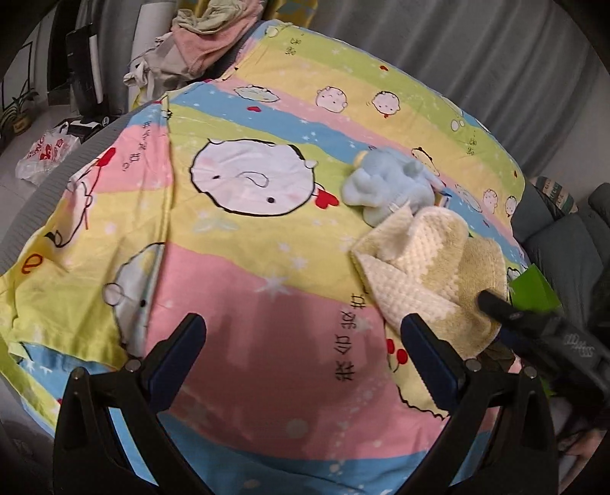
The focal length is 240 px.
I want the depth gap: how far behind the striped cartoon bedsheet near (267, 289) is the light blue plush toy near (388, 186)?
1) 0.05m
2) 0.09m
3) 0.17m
1) 0.05m
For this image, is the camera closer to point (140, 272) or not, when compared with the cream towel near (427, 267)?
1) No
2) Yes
2) Yes
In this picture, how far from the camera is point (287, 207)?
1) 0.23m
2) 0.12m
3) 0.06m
1) 0.23m
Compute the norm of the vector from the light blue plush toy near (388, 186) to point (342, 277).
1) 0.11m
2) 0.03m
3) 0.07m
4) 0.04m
1) 0.11m
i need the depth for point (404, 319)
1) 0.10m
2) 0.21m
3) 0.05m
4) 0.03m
1) 0.10m
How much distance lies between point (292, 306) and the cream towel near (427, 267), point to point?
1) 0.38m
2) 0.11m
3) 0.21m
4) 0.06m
2) 0.11m
